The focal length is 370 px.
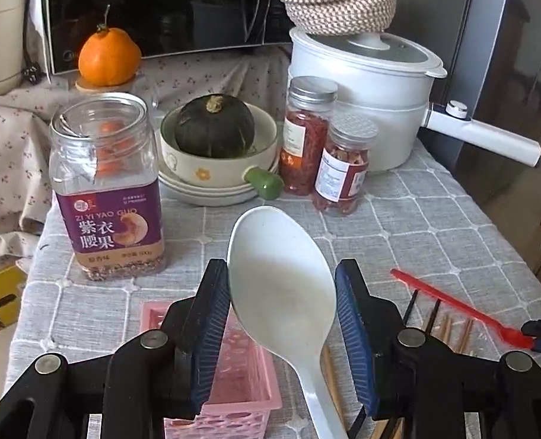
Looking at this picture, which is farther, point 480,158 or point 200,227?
point 480,158

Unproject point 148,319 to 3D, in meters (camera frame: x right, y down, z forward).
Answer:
(-0.076, 0.064, 0.214)

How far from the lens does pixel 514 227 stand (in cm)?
101.5

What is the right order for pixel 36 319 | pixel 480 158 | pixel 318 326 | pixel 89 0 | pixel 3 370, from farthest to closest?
pixel 480 158, pixel 3 370, pixel 89 0, pixel 36 319, pixel 318 326

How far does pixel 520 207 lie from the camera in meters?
1.109

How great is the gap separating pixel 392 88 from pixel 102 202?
368 millimetres

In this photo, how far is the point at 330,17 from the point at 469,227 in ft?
1.146

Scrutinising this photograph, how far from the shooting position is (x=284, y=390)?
28.3cm

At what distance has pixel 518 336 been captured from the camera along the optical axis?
314mm

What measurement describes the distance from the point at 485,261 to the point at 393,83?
0.263 meters

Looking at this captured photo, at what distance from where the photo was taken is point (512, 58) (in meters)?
0.571

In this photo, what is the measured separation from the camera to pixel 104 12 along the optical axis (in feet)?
1.413

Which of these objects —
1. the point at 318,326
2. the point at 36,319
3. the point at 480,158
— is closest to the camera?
the point at 318,326

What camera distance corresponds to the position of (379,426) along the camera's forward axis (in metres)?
0.248

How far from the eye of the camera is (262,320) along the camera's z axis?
0.140m

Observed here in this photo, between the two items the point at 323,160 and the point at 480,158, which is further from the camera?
the point at 480,158

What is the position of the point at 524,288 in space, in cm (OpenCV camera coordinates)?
(31.6, 9.8, 37.3)

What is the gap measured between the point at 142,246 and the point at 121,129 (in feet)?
0.389

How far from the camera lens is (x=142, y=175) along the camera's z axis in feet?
0.951

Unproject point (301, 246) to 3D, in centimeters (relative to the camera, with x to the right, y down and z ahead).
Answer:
(1.3, 1.1, 15.2)

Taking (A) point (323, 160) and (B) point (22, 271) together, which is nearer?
(A) point (323, 160)

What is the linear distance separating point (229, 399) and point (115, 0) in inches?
20.69

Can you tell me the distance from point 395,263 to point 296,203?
0.489 feet
